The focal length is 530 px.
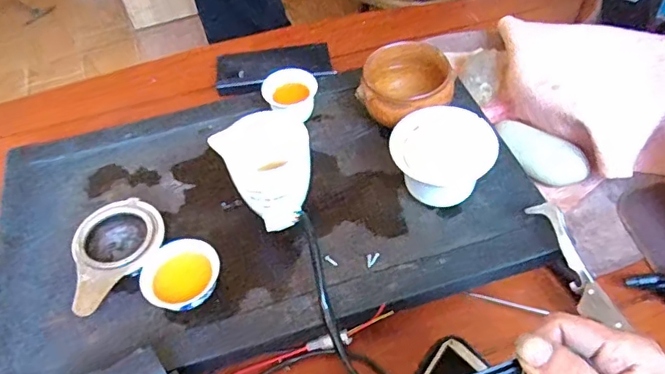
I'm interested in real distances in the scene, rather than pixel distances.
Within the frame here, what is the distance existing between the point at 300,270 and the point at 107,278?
16.5 cm

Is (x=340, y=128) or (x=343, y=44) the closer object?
(x=340, y=128)

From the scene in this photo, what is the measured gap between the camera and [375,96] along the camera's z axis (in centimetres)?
52.8

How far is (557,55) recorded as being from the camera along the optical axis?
57.1 centimetres

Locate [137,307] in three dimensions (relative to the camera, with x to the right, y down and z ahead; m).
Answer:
(-0.169, 0.105, 0.469)

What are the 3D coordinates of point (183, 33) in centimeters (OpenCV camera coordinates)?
(-44.4, -45.5, 159.1)

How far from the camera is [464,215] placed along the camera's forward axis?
1.625 ft

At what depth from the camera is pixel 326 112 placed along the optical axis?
0.600 meters

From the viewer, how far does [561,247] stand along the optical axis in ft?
1.465

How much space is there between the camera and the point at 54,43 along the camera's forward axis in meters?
1.574

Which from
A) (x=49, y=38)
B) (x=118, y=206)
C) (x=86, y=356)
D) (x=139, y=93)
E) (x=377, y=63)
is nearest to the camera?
(x=86, y=356)

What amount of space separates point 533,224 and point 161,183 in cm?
36.7

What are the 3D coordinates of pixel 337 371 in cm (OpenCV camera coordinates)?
(0.5, 15.7, 45.5)

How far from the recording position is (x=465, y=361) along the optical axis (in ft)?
1.359

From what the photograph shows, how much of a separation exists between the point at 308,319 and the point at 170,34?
53.08 inches

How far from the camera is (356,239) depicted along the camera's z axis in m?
0.495

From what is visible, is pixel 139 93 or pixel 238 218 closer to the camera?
pixel 238 218

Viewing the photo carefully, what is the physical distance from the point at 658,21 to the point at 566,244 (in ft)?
1.104

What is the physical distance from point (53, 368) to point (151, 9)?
132.5cm

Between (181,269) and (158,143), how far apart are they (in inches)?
7.32

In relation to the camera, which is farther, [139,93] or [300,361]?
[139,93]

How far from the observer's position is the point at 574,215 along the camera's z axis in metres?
0.519

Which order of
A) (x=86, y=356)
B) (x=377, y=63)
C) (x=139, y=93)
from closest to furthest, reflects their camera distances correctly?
1. (x=86, y=356)
2. (x=377, y=63)
3. (x=139, y=93)
